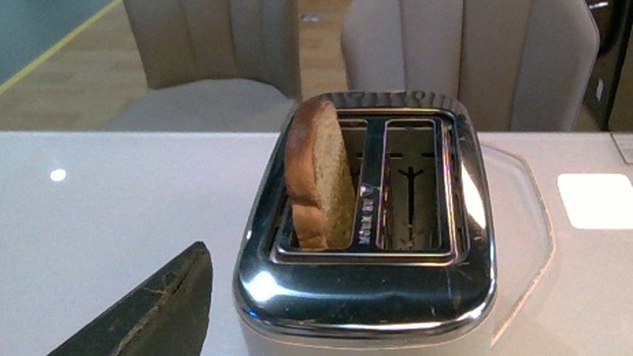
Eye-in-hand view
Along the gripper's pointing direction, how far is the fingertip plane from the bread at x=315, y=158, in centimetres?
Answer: ~20.5 cm
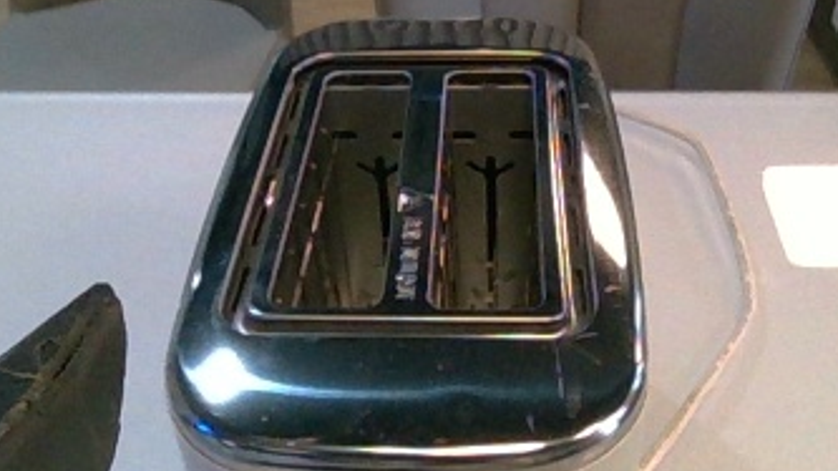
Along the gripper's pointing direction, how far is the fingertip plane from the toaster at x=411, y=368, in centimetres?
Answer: ~13.8 cm
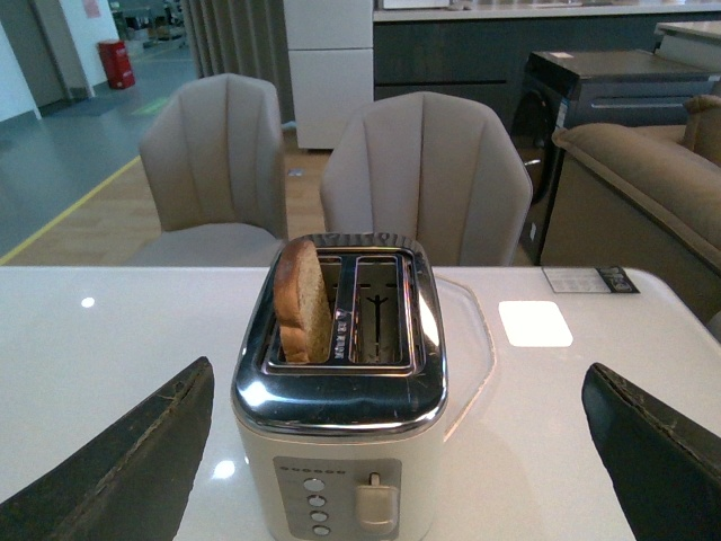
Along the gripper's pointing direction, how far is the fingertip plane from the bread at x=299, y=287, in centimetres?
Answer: ~20.7 cm
